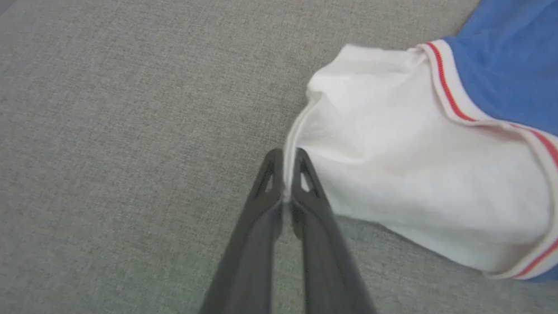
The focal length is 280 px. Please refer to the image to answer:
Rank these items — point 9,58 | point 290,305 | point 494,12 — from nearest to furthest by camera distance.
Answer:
point 290,305, point 9,58, point 494,12

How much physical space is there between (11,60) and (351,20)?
0.21 metres

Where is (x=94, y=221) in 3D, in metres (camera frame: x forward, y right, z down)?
(0.130, -0.087, 0.030)

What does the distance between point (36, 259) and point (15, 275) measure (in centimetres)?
1.1

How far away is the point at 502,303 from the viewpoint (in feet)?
0.43

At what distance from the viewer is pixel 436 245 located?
0.438ft

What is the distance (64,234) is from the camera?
0.419 feet

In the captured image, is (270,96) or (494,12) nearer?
(270,96)

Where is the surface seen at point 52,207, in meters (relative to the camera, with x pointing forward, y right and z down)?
(0.131, -0.109, 0.024)

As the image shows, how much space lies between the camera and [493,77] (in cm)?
15.8

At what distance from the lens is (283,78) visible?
15.9 centimetres

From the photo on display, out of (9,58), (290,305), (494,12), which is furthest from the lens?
(494,12)

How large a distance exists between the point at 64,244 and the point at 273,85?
13.0 centimetres

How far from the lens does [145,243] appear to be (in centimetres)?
12.9

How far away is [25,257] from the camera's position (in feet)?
0.41

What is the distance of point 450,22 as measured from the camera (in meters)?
0.18

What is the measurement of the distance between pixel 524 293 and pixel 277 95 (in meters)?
0.16

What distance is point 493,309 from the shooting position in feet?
0.43

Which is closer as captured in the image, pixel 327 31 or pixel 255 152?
pixel 255 152

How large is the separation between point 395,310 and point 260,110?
11.6 centimetres

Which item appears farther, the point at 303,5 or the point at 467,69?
the point at 303,5

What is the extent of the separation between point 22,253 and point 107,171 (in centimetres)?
5.1

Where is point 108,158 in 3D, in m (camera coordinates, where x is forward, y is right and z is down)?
(0.139, -0.087, 0.001)
